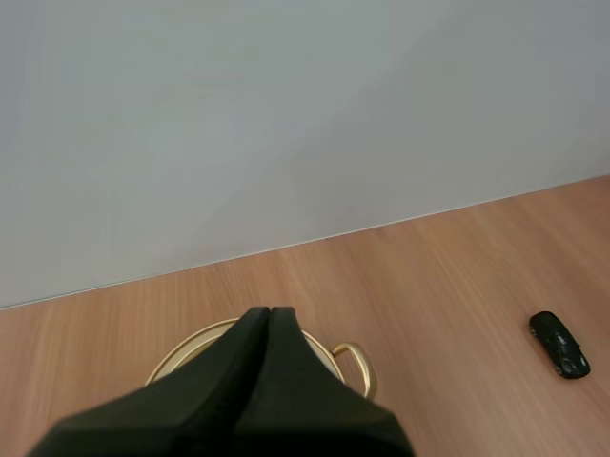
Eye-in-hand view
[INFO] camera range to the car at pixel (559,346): 36.1 centimeters
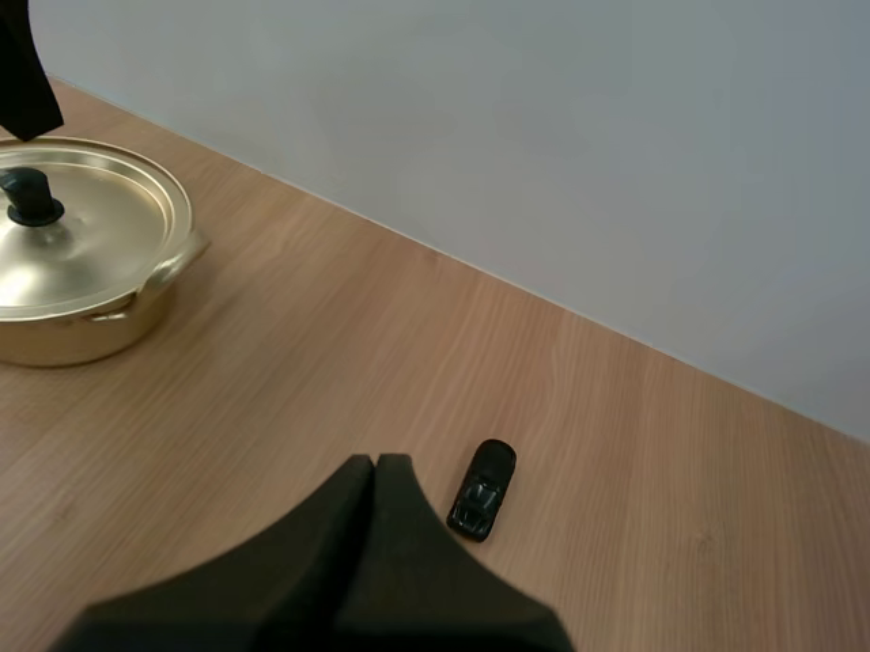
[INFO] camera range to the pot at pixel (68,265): 29.4 centimeters
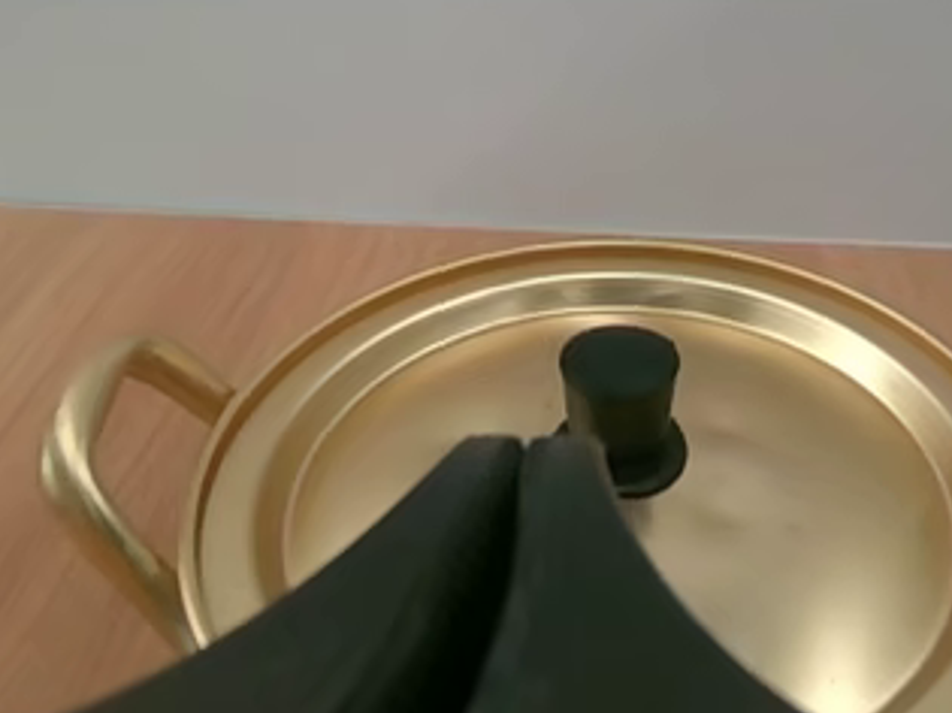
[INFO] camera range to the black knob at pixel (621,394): 21.3 centimeters
